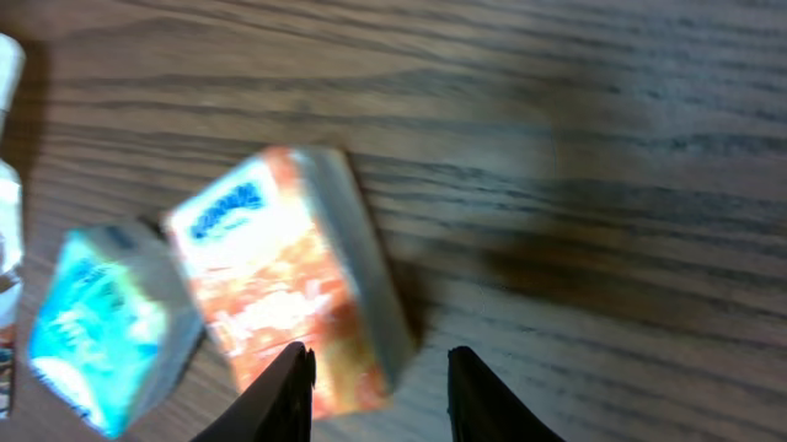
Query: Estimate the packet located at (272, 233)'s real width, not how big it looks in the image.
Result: 2.2in
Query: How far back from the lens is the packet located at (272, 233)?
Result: 4.0in
